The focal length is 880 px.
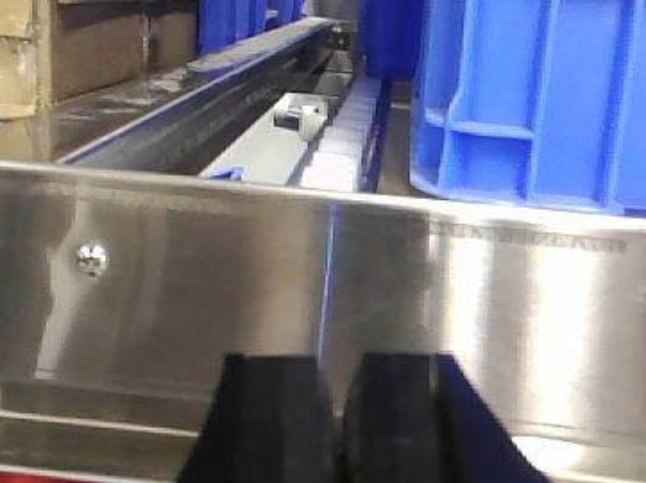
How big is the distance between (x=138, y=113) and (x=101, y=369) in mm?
159

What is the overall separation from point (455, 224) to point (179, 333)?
8.5 centimetres

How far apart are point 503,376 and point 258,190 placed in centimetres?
8.6

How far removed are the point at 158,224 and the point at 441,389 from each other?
0.521 feet

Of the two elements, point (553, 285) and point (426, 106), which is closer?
point (553, 285)

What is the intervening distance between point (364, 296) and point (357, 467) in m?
0.159

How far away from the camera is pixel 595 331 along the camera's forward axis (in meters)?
0.249

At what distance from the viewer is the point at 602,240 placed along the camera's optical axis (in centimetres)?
24.3

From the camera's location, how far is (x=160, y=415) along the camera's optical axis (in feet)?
0.880

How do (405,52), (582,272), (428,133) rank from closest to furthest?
(582,272), (428,133), (405,52)

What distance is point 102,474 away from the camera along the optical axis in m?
0.271

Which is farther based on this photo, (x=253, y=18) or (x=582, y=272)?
(x=253, y=18)

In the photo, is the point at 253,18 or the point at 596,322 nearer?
the point at 596,322

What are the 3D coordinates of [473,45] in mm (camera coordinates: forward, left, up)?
(290, -49, 65)

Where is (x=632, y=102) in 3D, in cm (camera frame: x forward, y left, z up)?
(28.6, -10.0, 4.5)

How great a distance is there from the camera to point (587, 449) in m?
0.258

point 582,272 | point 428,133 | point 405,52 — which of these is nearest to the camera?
point 582,272

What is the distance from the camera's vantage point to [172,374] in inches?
10.40

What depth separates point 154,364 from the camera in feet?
0.865

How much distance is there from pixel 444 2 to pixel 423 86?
0.032m

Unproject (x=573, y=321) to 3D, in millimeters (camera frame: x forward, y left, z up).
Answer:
(249, -69, -22)

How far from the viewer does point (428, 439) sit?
9.9cm

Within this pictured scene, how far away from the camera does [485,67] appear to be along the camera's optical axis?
293mm
